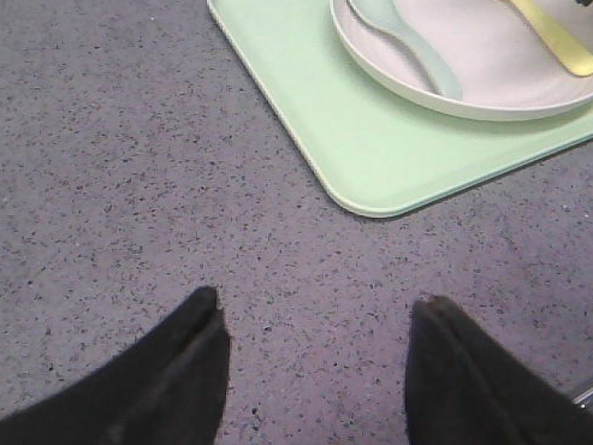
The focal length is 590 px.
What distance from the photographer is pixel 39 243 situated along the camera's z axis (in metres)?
0.34

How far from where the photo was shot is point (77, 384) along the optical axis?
0.269 ft

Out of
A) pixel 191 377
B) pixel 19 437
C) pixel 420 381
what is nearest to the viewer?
pixel 19 437

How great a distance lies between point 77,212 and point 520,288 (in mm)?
255

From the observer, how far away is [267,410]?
0.28m

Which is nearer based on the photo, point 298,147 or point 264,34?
point 298,147

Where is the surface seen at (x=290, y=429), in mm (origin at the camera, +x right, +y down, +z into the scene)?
(-2, 95, 278)

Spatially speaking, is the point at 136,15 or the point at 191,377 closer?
the point at 191,377

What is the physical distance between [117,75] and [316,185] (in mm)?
171

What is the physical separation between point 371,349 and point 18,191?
0.22 meters

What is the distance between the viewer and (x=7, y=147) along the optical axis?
380 millimetres

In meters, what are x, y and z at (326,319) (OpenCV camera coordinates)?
(0.016, 0.051, 0.311)

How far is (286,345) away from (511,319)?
121 mm

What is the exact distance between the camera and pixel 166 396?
83mm

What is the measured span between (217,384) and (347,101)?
1.058 ft

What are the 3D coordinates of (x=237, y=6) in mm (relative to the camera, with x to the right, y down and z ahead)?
(-47, -174, 472)

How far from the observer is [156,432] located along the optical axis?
81 millimetres

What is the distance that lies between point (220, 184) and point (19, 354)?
139mm

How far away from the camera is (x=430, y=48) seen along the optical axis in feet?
1.38

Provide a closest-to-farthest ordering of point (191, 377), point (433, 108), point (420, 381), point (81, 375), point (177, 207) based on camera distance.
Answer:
point (191, 377) → point (420, 381) → point (81, 375) → point (177, 207) → point (433, 108)

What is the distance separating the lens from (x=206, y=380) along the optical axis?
102mm

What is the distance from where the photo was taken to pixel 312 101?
407 millimetres

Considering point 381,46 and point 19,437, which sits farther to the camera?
point 381,46
